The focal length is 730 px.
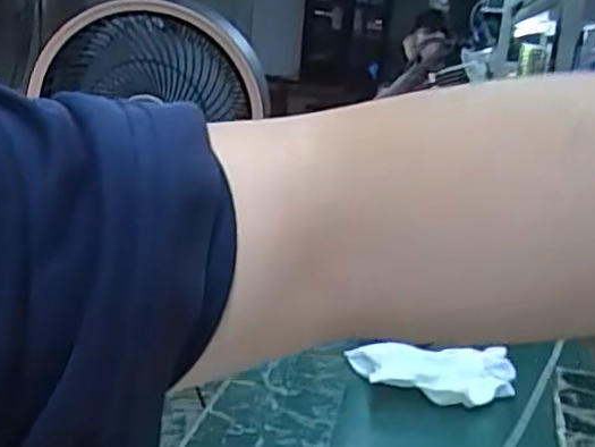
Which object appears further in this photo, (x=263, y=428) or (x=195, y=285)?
(x=263, y=428)

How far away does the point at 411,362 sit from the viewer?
0.559 m

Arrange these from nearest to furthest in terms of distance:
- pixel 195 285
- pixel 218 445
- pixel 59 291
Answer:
pixel 59 291
pixel 195 285
pixel 218 445

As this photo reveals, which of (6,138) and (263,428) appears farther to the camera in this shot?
(263,428)

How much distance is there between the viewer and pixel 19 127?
0.179 metres

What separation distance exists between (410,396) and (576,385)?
0.453ft

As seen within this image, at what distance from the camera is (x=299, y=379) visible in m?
0.574

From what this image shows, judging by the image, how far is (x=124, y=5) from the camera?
28.17 inches

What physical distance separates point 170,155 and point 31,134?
0.114ft

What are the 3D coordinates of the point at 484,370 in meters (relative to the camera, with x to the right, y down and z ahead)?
(0.144, 0.114, 0.573)

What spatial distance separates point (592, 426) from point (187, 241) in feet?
1.458

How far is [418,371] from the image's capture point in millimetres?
549

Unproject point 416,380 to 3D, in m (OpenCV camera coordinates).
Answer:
(0.086, 0.114, 0.537)

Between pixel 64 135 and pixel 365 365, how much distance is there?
1.423 feet

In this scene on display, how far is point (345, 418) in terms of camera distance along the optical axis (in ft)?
1.714

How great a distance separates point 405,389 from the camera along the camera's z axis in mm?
569

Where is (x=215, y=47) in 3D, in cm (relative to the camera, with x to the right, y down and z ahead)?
(-8.3, -17.8, 73.7)

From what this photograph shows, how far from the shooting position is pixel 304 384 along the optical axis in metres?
0.568

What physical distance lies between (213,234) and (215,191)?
1.2 centimetres

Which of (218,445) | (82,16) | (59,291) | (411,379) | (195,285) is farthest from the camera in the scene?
(82,16)

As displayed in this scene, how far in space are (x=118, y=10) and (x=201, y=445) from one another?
1.482 ft

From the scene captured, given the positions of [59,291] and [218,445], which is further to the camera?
[218,445]

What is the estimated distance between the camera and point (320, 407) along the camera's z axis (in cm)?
53.2
